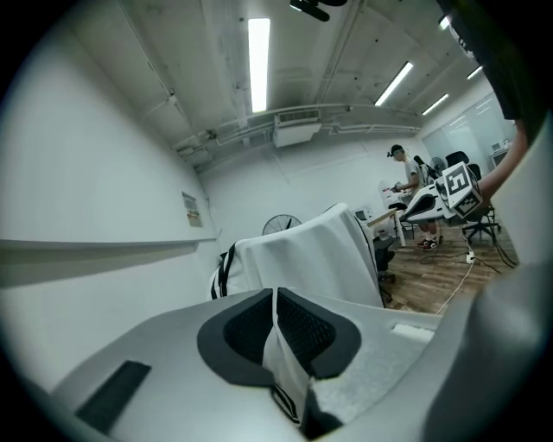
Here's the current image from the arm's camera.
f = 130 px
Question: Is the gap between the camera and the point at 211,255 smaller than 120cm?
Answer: no

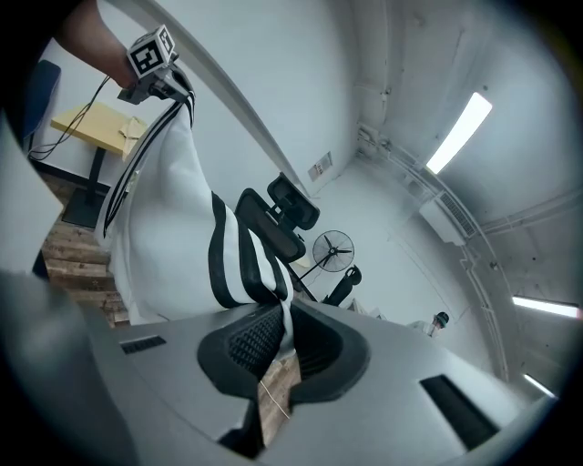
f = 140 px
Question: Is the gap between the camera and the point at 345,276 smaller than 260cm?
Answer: yes

